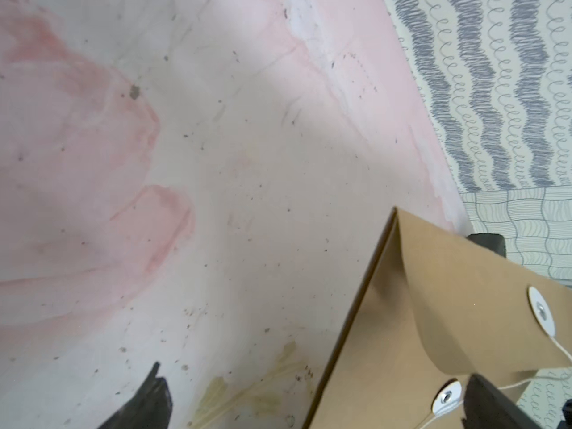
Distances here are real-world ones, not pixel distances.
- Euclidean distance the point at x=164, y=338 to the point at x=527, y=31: 45cm.
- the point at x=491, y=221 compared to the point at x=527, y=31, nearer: The point at x=527, y=31.
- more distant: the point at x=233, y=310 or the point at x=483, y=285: The point at x=233, y=310.
